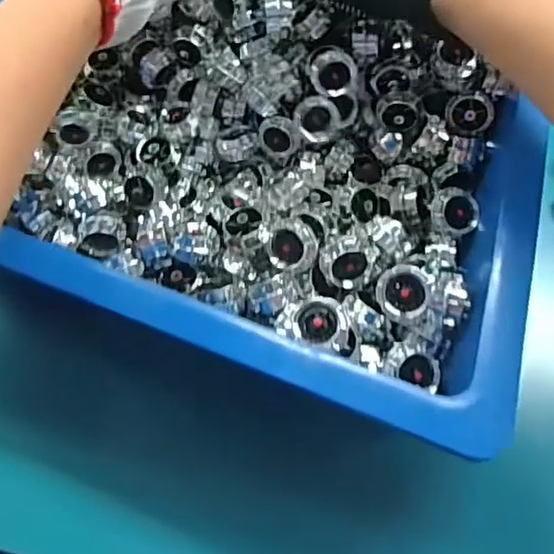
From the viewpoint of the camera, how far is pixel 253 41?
334 millimetres

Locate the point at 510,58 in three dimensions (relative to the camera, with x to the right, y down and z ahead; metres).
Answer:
(0.101, -0.098, 0.259)

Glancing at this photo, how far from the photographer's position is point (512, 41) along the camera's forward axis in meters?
0.25

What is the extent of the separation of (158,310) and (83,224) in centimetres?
7.8

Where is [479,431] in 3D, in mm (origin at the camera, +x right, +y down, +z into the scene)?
(74, 54, 250)

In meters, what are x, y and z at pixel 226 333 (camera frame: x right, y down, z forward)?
(-0.023, 0.021, 0.259)

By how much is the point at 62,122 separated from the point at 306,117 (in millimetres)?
139

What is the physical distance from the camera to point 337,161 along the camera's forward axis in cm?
34.0

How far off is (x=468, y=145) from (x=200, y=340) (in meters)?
0.19

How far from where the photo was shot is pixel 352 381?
255 millimetres

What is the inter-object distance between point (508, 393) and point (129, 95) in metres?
0.25

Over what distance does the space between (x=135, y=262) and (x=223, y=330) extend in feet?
0.23

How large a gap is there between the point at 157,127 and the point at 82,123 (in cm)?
4.3

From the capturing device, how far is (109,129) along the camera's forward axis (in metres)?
0.33

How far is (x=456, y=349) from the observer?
292 millimetres

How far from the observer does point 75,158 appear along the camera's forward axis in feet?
1.06

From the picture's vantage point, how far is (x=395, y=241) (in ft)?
1.00

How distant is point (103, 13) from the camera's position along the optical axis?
233mm
